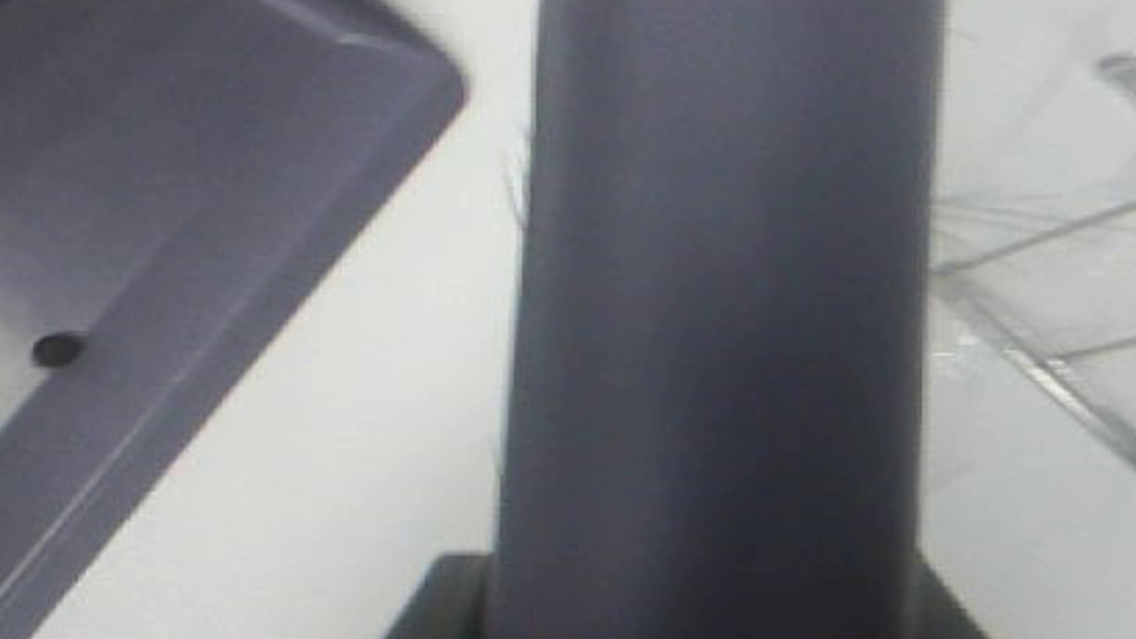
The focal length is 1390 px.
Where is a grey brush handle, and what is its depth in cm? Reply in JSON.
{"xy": [723, 290], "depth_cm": 9.0}
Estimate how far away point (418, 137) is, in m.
0.323
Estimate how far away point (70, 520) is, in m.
0.291
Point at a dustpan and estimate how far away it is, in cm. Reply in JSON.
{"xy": [87, 231], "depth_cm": 30.2}
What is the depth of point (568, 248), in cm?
9.5
